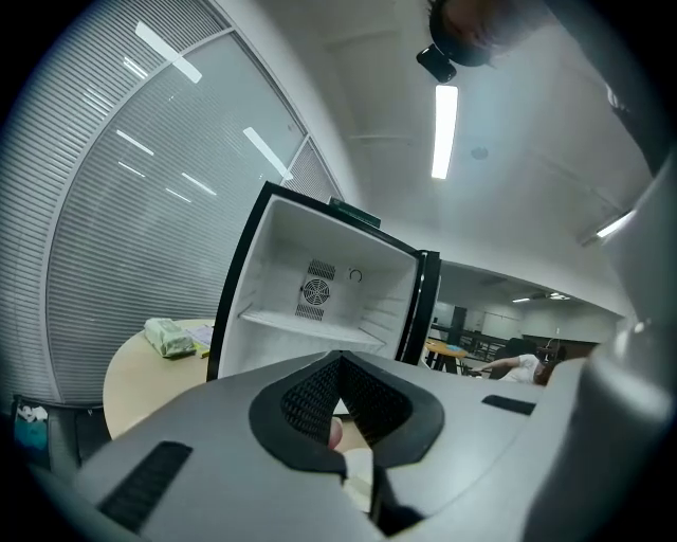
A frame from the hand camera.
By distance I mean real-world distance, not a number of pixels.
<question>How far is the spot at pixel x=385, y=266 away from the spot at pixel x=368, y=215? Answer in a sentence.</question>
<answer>The actual distance between the spot at pixel x=385, y=266 and the spot at pixel x=368, y=215 is close to 15.4 centimeters.</answer>
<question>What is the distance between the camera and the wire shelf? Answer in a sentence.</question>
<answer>I don't see a wire shelf.</answer>
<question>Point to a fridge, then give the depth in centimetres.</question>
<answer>x=316, y=301, 49.4 centimeters</answer>
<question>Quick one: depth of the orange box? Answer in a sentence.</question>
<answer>This image doesn't seem to have an orange box in it.</answer>
